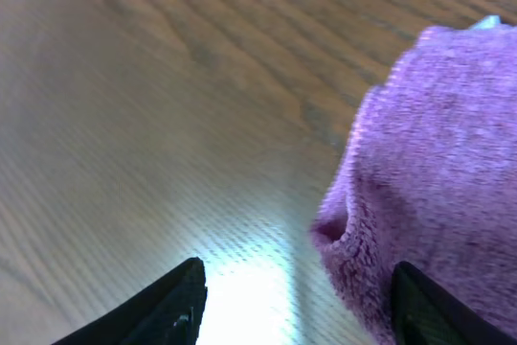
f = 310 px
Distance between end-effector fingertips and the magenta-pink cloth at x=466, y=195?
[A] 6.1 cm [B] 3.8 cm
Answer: [A]
